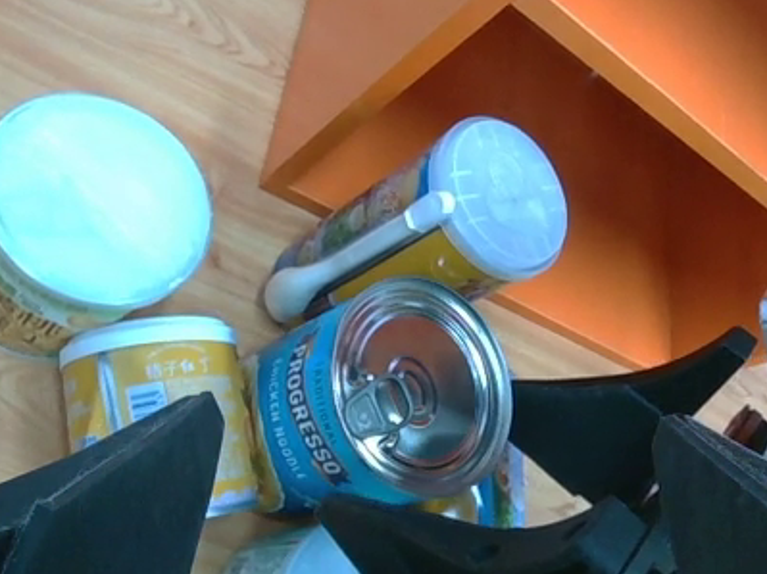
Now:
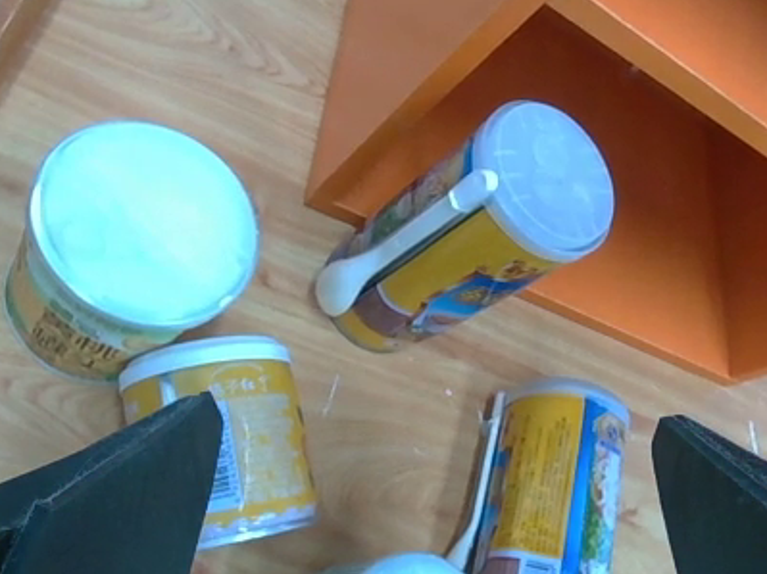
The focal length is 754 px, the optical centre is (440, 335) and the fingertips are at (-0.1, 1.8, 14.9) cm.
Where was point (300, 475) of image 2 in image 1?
[240, 459]
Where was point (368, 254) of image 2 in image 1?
[319, 264]
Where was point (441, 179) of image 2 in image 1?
[395, 194]
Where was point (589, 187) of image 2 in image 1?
[543, 203]
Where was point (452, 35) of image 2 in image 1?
[416, 28]
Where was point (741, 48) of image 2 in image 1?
[698, 60]
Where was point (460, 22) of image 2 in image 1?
[425, 16]
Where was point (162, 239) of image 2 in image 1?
[113, 216]
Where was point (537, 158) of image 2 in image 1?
[493, 177]
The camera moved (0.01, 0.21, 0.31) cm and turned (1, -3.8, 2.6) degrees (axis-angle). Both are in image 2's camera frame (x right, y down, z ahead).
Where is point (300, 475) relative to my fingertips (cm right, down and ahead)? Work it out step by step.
In image 1: (240, 459)
Lens distortion: small
Corrected for the turn = (240, 459) rotated by (-1, 3.8, -2.6) degrees = (298, 478)
Disparity in y = 478 − 475 = 3 px, too small to triangulate
Estimated depth ≈ 28.5 cm
Right of the camera = (x − centre x) × depth / focal length = (300 − 440) × 28.5 / 754 = -5.3 cm
Down from the camera = (y − centre y) × depth / focal length = (475 − 335) × 28.5 / 754 = 5.3 cm
Offset = (right, down, depth) − fingertips = (-5.3, 5.3, 28.5) − (-0.1, 1.8, 14.9) = (-5.2, 3.5, 13.6) cm
If I closed now, would that point be between the fingertips? no
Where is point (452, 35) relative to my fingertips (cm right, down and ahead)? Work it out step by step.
In image 1: (416, 28)
Lens distortion: small
Corrected for the turn = (416, 28) rotated by (-1, 3.8, -2.6) degrees = (452, 44)
Disparity in y = 44 − 35 = 9 px, too small to triangulate
Estimated depth ≈ 29.2 cm
Right of the camera = (x − centre x) × depth / focal length = (452 − 440) × 29.2 / 754 = 0.5 cm
Down from the camera = (y − centre y) × depth / focal length = (35 − 335) × 29.2 / 754 = -11.6 cm
Offset = (right, down, depth) − fingertips = (0.5, -11.6, 29.2) − (-0.1, 1.8, 14.9) = (0.6, -13.4, 14.3) cm
If I closed now, would that point be between the fingertips? no
